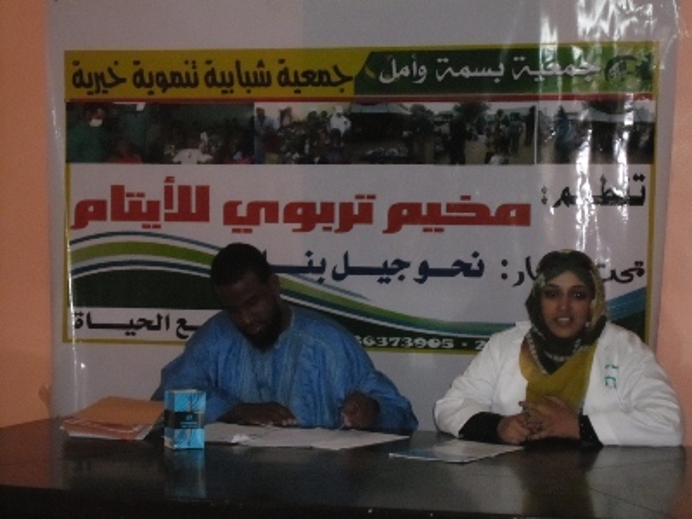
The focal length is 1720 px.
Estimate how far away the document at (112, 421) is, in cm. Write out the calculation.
Edges: (66, 417), (156, 424)
Actual size ≈ 24.7 cm
Size in the image = sqrt((156 - 66)^2 + (424 - 417)^2) = 90 px
Distance from the camera = focal length * actual size / size in the image = 1720 * 24.7 / 90 = 472.0 cm
